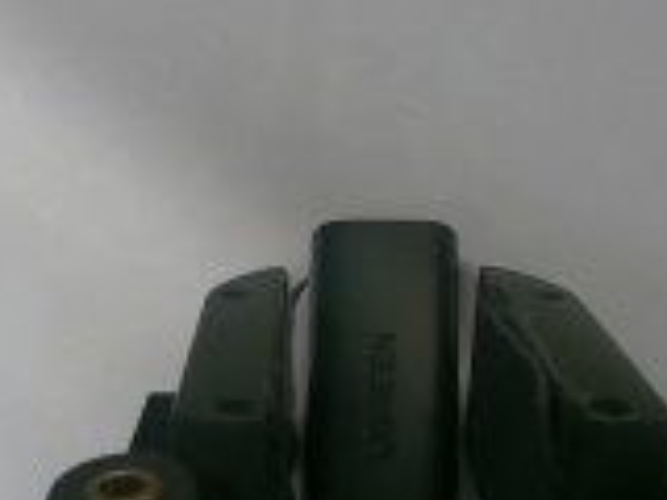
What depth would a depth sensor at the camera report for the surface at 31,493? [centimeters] 10.6cm
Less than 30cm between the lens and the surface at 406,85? Yep
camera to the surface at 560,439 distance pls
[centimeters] 7.2cm
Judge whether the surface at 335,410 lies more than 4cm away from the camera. Yep
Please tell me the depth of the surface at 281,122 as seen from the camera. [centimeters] 13.5cm
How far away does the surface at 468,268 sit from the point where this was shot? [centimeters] 11.7cm
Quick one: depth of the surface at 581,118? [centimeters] 13.4cm
